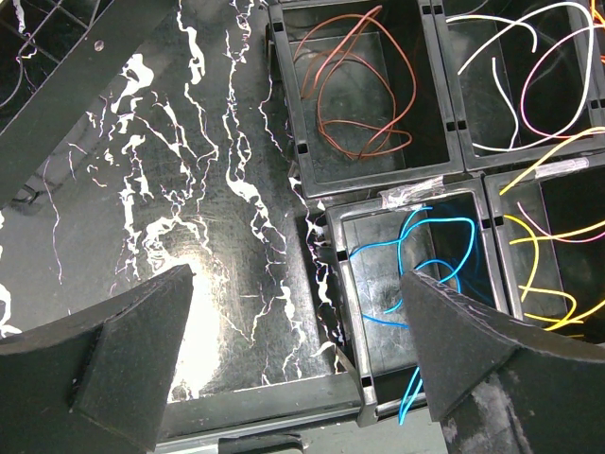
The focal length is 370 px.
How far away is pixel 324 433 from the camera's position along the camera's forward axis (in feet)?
1.063

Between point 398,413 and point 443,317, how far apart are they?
0.719 feet

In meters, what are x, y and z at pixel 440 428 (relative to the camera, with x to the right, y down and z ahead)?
(0.042, 0.061, 0.112)

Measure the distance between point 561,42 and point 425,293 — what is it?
0.293m

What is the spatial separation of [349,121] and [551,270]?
243mm

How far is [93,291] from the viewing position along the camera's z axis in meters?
0.309

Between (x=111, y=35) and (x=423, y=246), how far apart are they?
0.997 ft

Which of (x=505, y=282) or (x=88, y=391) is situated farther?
(x=505, y=282)

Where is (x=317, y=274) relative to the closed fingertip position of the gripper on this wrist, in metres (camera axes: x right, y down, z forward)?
(0.014, 0.020, 0.182)

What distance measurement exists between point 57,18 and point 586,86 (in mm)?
438

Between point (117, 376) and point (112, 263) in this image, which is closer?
point (117, 376)

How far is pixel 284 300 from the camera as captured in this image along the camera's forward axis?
327 mm

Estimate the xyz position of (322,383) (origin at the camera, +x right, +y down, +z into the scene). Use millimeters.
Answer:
(17, 139, 332)

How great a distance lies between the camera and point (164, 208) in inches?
12.55

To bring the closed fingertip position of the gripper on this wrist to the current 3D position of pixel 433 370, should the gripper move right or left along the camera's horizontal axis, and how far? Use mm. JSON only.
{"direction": "right", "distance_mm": 44}

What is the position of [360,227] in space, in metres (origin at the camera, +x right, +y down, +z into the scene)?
(0.052, -0.003, 0.335)

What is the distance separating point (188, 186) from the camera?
32.2 cm

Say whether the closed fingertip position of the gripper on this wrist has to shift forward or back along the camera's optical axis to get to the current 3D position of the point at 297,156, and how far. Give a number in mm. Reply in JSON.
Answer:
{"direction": "forward", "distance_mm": 103}

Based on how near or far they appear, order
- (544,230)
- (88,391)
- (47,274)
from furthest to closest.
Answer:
1. (544,230)
2. (47,274)
3. (88,391)

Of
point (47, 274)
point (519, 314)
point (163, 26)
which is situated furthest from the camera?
point (163, 26)

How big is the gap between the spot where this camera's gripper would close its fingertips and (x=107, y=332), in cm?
8.0

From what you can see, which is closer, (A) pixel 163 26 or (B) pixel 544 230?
(A) pixel 163 26

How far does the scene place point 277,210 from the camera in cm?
33.0

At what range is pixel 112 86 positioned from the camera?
1.044 ft

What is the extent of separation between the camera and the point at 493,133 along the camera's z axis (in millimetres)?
351

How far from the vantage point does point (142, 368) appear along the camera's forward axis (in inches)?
3.90

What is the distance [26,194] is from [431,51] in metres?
0.343
